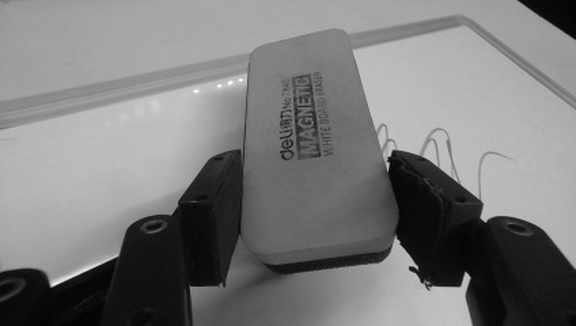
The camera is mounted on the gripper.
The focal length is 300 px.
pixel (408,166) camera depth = 8.4 cm
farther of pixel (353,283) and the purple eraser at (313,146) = pixel (353,283)
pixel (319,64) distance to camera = 11.8 cm
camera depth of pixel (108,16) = 21.9 cm
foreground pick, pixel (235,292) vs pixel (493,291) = pixel (493,291)
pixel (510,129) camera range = 23.8 cm
